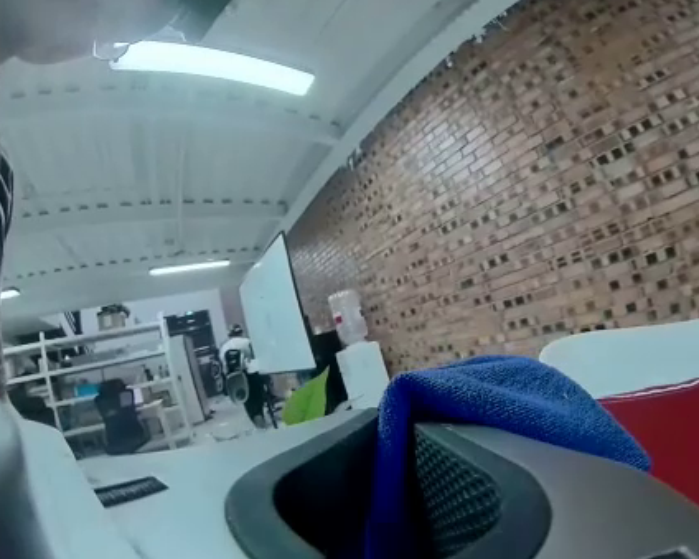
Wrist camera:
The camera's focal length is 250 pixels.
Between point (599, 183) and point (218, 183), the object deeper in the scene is point (218, 183).
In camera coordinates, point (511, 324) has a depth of 4.4ft.
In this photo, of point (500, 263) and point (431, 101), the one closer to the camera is point (500, 263).
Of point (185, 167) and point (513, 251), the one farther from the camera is point (185, 167).
